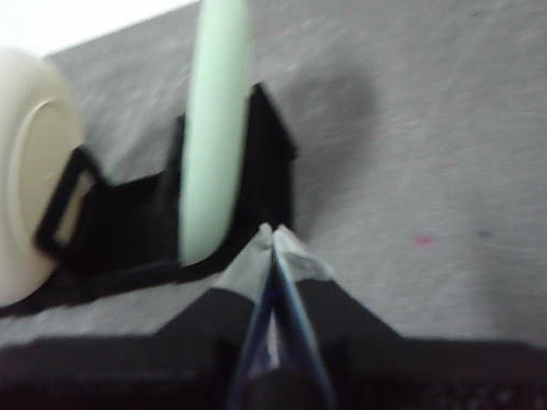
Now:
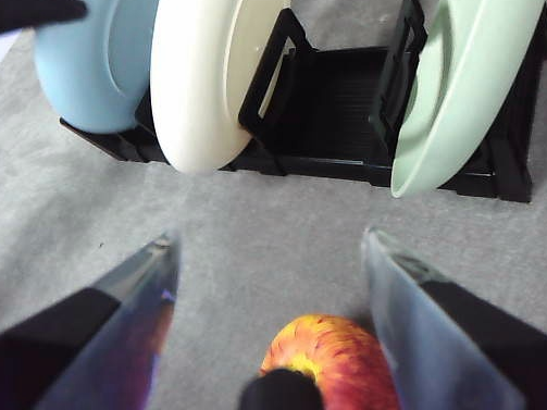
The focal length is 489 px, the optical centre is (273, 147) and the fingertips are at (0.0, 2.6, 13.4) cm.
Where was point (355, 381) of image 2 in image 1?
out of view
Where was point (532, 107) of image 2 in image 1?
[289, 188]
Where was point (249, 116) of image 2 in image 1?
[46, 239]
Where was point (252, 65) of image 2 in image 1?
[44, 194]
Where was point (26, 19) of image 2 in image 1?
out of view
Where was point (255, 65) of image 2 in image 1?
[48, 194]
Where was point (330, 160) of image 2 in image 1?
[134, 269]
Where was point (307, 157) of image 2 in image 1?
[111, 272]
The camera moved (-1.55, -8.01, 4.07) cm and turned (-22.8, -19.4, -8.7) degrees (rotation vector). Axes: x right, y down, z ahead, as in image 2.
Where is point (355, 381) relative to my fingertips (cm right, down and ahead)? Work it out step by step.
Match in image 1: out of view, so can't triangulate
Estimated depth ≈ 23.4 cm
Right of the camera ≈ 3.8 cm
Down from the camera ≈ 11.1 cm
From the fingertips = (right, down, depth) − fingertips = (3.8, 11.1, 23.4) − (0.0, 2.6, 13.4) = (3.8, 8.5, 10.0) cm
Between the fingers? no
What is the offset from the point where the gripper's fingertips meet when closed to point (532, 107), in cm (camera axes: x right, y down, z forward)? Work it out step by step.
Match in image 1: (289, 188)
Lens distortion: small
Without the rotation = (289, 188) rotated by (22.8, 19.4, 8.7) degrees = (479, -1)
Parallax in y = -1 − 107 = -108 px
Pixels from centre = -1 − 147 = -148 px
Depth = (focal length × move down − pixels from centre × move ahead) / parallax = (489 × (-8.01) − (-148) × 4.07) / (-108) = (-3916.89 − (-602.36)) / (-108) = -3314.53 / (-108) = 30.7 cm
Right of the camera ≈ 16.1 cm
Down from the camera ≈ -2.5 cm
From the fingertips = (right, down, depth) − fingertips = (16.1, -2.5, 30.7) − (0.0, 2.6, 13.4) = (16.1, -5.1, 17.3) cm
Between the fingers? no
